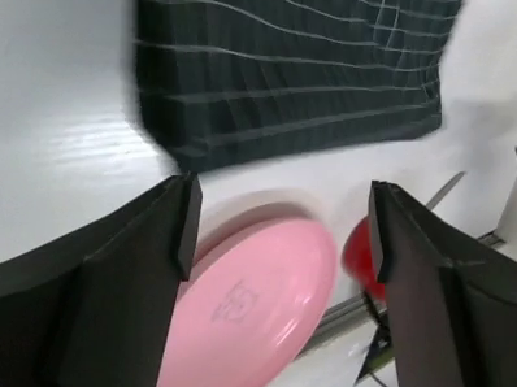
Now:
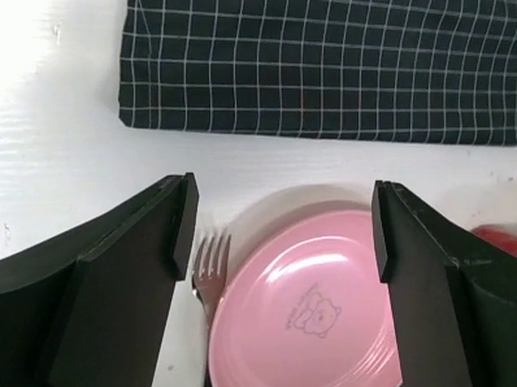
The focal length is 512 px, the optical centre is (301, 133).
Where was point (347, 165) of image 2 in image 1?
[285, 170]
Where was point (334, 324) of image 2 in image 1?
[251, 309]
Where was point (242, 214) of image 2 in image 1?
hidden
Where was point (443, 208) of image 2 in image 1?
[351, 199]
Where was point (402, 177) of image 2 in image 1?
[326, 176]
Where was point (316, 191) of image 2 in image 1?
[255, 197]
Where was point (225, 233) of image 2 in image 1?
hidden
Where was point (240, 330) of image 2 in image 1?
[171, 330]
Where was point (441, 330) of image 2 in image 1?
on the gripper
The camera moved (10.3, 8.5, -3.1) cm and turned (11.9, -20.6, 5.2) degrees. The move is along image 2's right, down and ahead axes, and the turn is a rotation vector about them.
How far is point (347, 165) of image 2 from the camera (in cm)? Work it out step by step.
Same point in image 1: (285, 170)
Lens distortion: small
Without the rotation = (285, 170) rotated by (-11.9, 20.6, -5.2) degrees = (488, 279)
Disparity in x = 488 - 347 = 141 px
Pixels from centre = 488 - 301 = 187 px
Depth = (focal length * move right - pixels from centre * move ahead) / disparity = (512 * 10.3 - 187 * (-3.1)) / 141 = (5273.6 - (-579.7)) / 141 = 5853.3 / 141 = 41.5 cm
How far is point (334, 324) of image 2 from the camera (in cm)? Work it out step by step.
Same point in image 1: (251, 309)
Lens distortion: small
Without the rotation = (251, 309) rotated by (-11.9, 20.6, -5.2) degrees = (468, 445)
Disparity in x = 468 - 334 = 134 px
Pixels from centre = 468 - 301 = 167 px
Depth = (focal length * move right - pixels from centre * move ahead) / disparity = (512 * 10.3 - 167 * (-3.1)) / 134 = (5273.6 - (-517.7)) / 134 = 5791.3 / 134 = 43.2 cm
